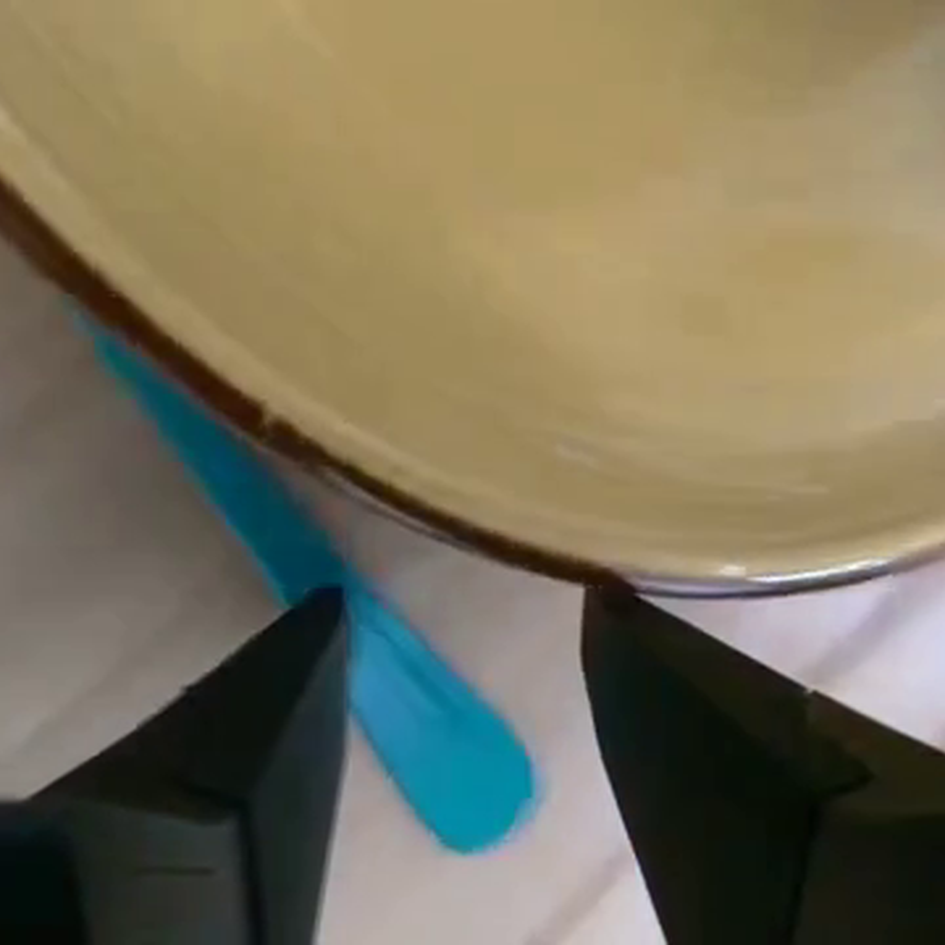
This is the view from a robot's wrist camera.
Query: At which pixel can you see the light-blue handle, and how far away, in meters? Format: JSON
Result: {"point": [402, 696], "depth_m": 0.12}
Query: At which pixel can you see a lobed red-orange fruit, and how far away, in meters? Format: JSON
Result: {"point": null, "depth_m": null}
